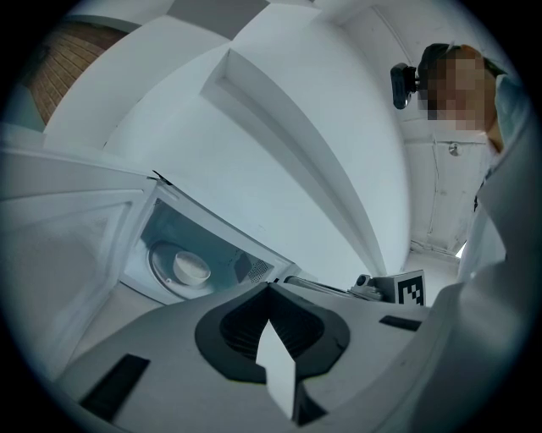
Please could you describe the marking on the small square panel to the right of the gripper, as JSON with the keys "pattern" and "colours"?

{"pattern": "blocky square code marker", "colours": ["black", "white"]}

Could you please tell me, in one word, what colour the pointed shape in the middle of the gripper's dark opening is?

White

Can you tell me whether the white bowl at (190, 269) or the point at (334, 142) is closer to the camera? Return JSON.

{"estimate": "white bowl at (190, 269)"}

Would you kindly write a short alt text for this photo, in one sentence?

A fisheye view from a gripper beside an open microwave-like appliance, with a person at the upper right.

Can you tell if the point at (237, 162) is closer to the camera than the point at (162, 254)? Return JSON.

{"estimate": false}

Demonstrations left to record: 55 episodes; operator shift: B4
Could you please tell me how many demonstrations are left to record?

There are 55 episodes left to record.

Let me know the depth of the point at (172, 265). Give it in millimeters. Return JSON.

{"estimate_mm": 276}

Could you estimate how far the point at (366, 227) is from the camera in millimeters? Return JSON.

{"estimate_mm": 832}

